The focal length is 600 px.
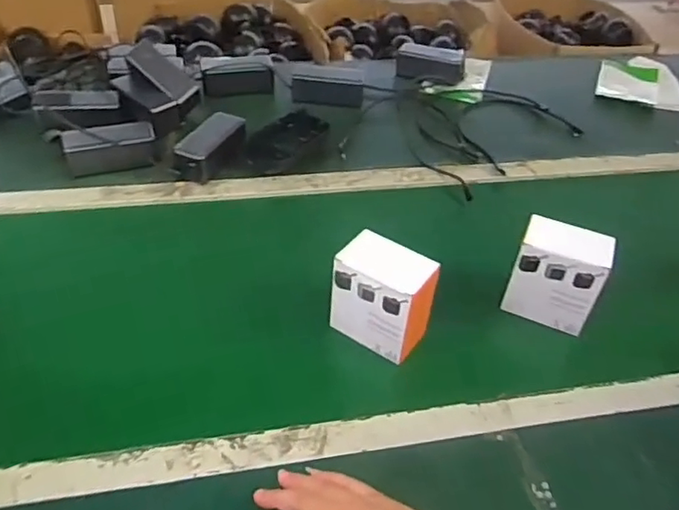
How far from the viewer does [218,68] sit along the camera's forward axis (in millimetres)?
1106

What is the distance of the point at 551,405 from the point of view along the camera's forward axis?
649 millimetres

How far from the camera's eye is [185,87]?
3.349ft

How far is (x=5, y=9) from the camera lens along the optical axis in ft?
7.12

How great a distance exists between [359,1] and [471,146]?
4.890 ft

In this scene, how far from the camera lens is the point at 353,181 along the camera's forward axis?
944mm

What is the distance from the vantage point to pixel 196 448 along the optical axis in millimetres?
583

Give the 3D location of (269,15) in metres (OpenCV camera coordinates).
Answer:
(-0.269, -0.915, 2.288)

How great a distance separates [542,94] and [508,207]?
466 mm

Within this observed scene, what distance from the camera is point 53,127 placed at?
3.145 ft

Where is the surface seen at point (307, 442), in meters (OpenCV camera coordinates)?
(-0.032, 0.186, 0.594)

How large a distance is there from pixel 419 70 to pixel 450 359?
1.957 ft

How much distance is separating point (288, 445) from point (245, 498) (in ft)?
0.22

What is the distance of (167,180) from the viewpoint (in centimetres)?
93.2

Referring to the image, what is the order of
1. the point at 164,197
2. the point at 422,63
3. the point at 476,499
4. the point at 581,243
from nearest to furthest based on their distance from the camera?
the point at 476,499, the point at 581,243, the point at 164,197, the point at 422,63

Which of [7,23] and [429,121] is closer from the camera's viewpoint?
[429,121]

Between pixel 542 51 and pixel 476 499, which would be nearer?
pixel 476 499

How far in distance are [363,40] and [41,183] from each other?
150.2 centimetres

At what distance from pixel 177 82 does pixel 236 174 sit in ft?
0.72

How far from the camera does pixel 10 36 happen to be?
2.13 m

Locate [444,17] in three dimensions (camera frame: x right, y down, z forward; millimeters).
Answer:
(410, -929, 2343)

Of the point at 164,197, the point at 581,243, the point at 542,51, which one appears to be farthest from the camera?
the point at 542,51

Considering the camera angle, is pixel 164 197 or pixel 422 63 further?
pixel 422 63
